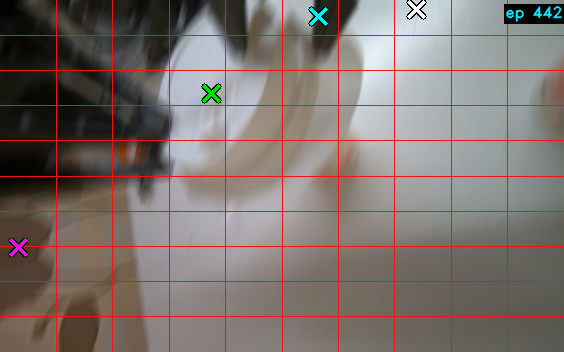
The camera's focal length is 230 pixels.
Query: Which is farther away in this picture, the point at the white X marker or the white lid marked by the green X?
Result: point at the white X marker
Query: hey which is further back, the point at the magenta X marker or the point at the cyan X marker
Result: point at the magenta X marker
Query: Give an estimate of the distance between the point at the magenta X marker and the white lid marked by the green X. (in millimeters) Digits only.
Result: 513
